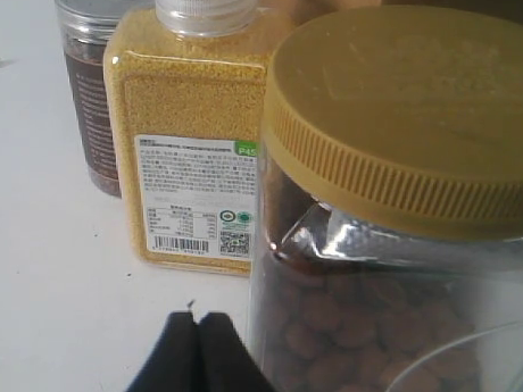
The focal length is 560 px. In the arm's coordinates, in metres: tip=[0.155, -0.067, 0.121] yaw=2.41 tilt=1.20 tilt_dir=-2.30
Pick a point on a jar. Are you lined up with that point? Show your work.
Jar: at (398, 297)
Where the gripper would land if lowered straight down: below the image
Gap right in the image ≈ 0.055 m
Gap up in the image ≈ 0.030 m
Image right, in the arm's axes = (cos(yaw), sin(yaw)) = (cos(2.41), sin(2.41)) = (-0.744, 0.668)
Image up, in the arm's axes = (-sin(yaw), cos(yaw)) = (-0.668, -0.744)
Move = gap right * image right + gap up * image up = 0.055 * (-0.744, 0.668) + 0.030 * (-0.668, -0.744) = (-0.061, 0.014) m
Goal = tip + move = (0.155, -0.067) + (-0.061, 0.014) = (0.094, -0.053) m
Length of the move = sqrt((-0.061)^2 + 0.014^2) = 0.063 m
Lined up (within 0.02 m)? 0.063 >= 0.02, so no
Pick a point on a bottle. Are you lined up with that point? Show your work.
Bottle: at (188, 149)
Where the gripper would land if lowered straight down: below the image
Gap right in the image ≈ -0.004 m
Gap up in the image ≈ 0.131 m
Image right, in the arm's axes = (cos(yaw), sin(yaw)) = (cos(2.41), sin(2.41)) = (-0.744, 0.668)
Image up, in the arm's axes = (-sin(yaw), cos(yaw)) = (-0.668, -0.744)
Move = gap right * image right + gap up * image up = -0.004 * (-0.744, 0.668) + 0.131 * (-0.668, -0.744) = (-0.085, -0.100) m
Goal = tip + move = (0.155, -0.067) + (-0.085, -0.100) = (0.070, -0.167) m
Length of the move = sqrt((-0.085)^2 + (-0.100)^2) = 0.131 m
Lined up (within 0.02 m)? 0.131 >= 0.02, so no
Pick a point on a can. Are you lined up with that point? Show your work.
Can: at (90, 81)
Where the gripper would land if lowered straight down: below the image
Gap right in the image ≈ -0.056 m
Gap up in the image ≈ 0.198 m
Image right, in the arm's axes = (cos(yaw), sin(yaw)) = (cos(2.41), sin(2.41)) = (-0.744, 0.668)
Image up, in the arm's axes = (-sin(yaw), cos(yaw)) = (-0.668, -0.744)
Move = gap right * image right + gap up * image up = -0.056 * (-0.744, 0.668) + 0.198 * (-0.668, -0.744) = (-0.091, -0.185) m
Goal = tip + move = (0.155, -0.067) + (-0.091, -0.185) = (0.064, -0.252) m
Length of the move = sqrt((-0.091)^2 + (-0.185)^2) = 0.206 m
Lined up (within 0.02 m)? 0.206 >= 0.02, so no
